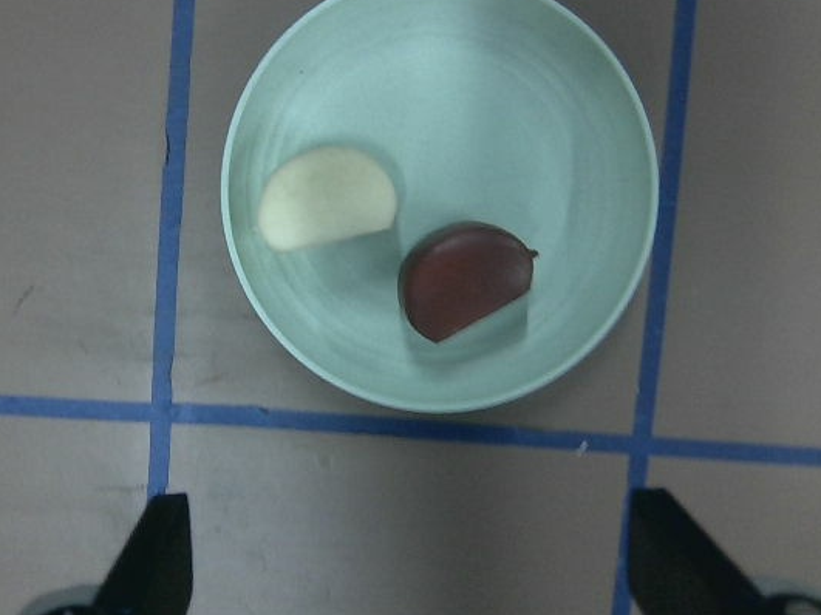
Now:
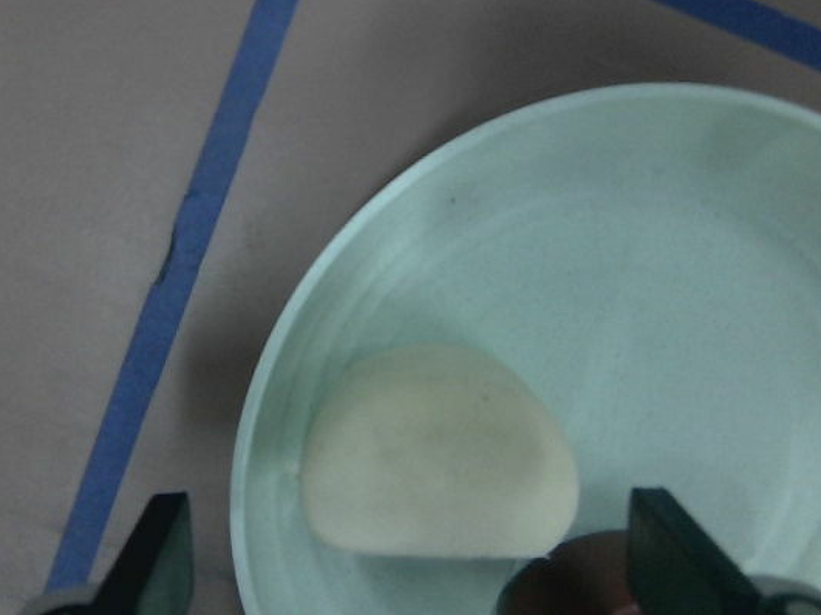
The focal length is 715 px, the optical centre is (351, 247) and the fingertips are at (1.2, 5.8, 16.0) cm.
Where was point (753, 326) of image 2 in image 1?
[490, 96]
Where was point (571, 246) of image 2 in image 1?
[375, 80]
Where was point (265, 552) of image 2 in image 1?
[255, 276]
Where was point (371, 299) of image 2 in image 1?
[277, 137]
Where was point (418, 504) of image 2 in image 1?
[314, 213]
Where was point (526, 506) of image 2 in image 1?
[368, 201]
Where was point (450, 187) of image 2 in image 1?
[295, 64]
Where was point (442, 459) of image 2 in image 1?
[319, 188]
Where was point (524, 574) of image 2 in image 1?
[409, 258]
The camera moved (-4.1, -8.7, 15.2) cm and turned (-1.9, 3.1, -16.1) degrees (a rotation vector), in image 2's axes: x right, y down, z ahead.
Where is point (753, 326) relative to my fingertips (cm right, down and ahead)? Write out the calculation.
Match in image 1: (490, 96)
Lens distortion: small
Corrected for the turn = (490, 96) rotated by (1.9, -3.1, 16.1) degrees = (491, 112)
Shift in x = 491 − 753 = -262 px
Pixels from centre = 491 − 351 = 140 px
Depth = (focal length × move right − pixels from centre × move ahead) / shift = (715 × (-4.1) − 140 × 15.2) / (-262) = (-2931.5 − 2128) / (-262) = -5059.5 / (-262) = 19.3 cm
Right of the camera = (x − centre x) × depth / focal length = (753 − 351) × 19.3 / 715 = 10.9 cm
Down from the camera = (y − centre y) × depth / focal length = (326 − 247) × 19.3 / 715 = 2.1 cm
Offset = (right, down, depth) − fingertips = (10.9, 2.1, 19.3) − (1.2, 5.8, 16.0) = (9.7, -3.7, 3.3) cm
Between the fingers? no
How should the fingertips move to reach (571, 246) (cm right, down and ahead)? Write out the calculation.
Match in image 1: (375, 80)
Lens distortion: small
Corrected for the turn = (375, 80) rotated by (1.9, -3.1, 16.1) degrees = (386, 63)
Shift in x = 386 − 571 = -185 px
Pixels from centre = 386 − 351 = 35 px
Depth = (focal length × move right − pixels from centre × move ahead) / shift = (715 × (-4.1) − 35 × 15.2) / (-185) = (-2931.5 − 532) / (-185) = -3463.5 / (-185) = 18.7 cm
Right of the camera = (x − centre x) × depth / focal length = (571 − 351) × 18.7 / 715 = 5.8 cm
Down from the camera = (y − centre y) × depth / focal length = (246 − 247) × 18.7 / 715 = 0.0 cm
Offset = (right, down, depth) − fingertips = (5.8, 0.0, 18.7) − (1.2, 5.8, 16.0) = (4.6, -5.8, 2.7) cm
Between the fingers? no
